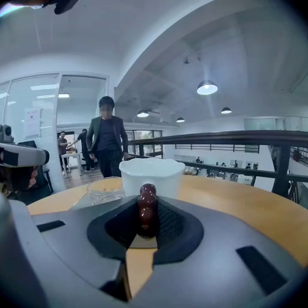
How much farther from the camera is the spot at (76,85) than the spot at (74,195), in centimetres? A rough figure will do.
Answer:
79 cm.
How much farther from the camera is the spot at (78,159) than the spot at (133,68), in centimetres? A rough figure will do.
Answer:
171 cm.
How much farther from the camera is the spot at (75,160) than the spot at (104,141), in centimetres? A rough figure will do.
Answer:
243 cm.
Would you say the spot at (97,123) lies more than 50 cm from where the camera is?
Answer:
Yep.
